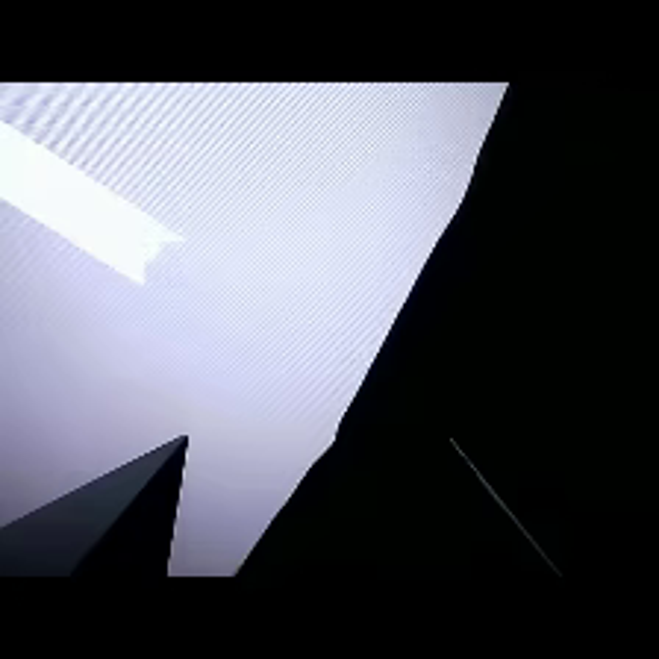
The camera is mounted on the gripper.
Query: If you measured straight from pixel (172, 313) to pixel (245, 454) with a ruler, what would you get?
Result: 7.3 cm.
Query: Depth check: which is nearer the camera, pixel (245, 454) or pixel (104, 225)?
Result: Pixel (104, 225).
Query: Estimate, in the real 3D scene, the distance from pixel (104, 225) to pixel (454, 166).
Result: 14.4 cm.
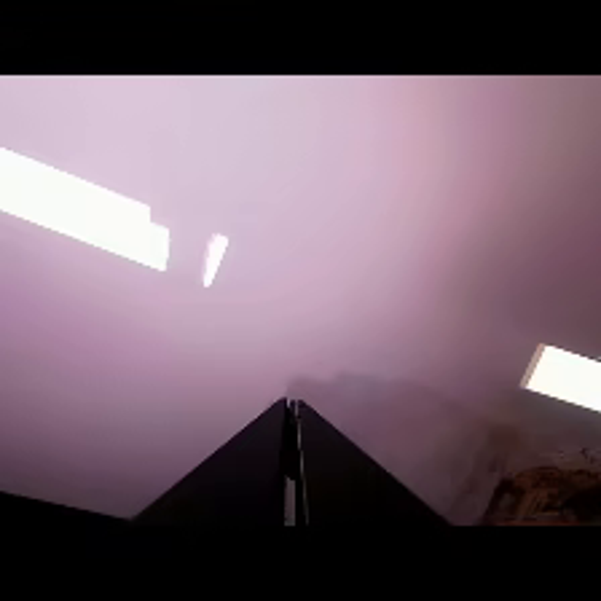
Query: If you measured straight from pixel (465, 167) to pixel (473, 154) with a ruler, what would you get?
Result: 0.9 cm.
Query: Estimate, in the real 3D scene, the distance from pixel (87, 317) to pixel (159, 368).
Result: 5.8 cm.
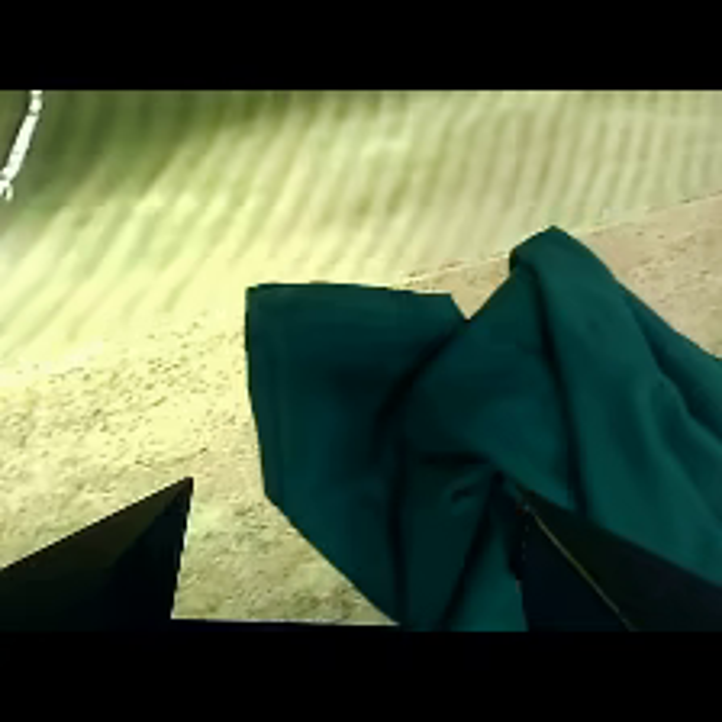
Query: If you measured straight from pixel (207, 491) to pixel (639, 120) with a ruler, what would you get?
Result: 27.2 cm.
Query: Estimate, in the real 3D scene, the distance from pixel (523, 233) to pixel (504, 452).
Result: 11.1 cm.
